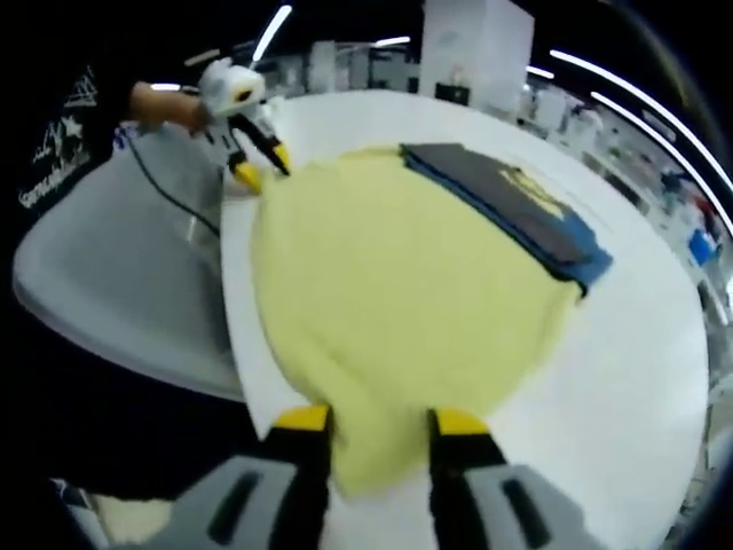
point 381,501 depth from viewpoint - 8.7 cm
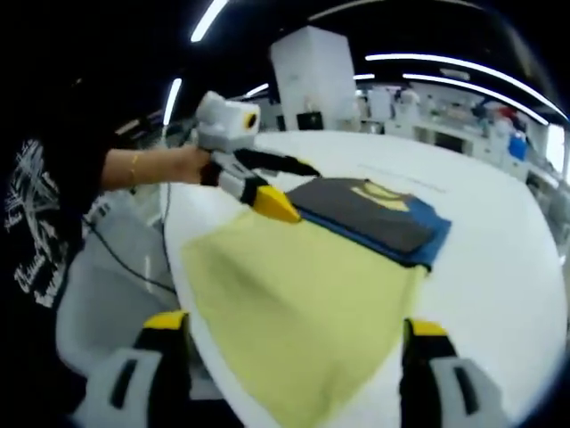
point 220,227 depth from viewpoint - 37.9 cm
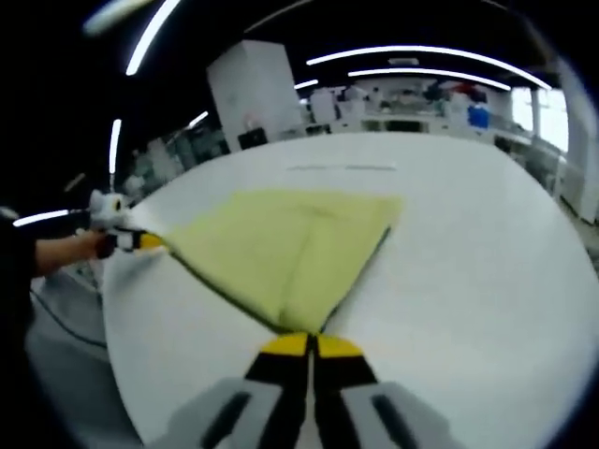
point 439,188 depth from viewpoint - 26.7 cm
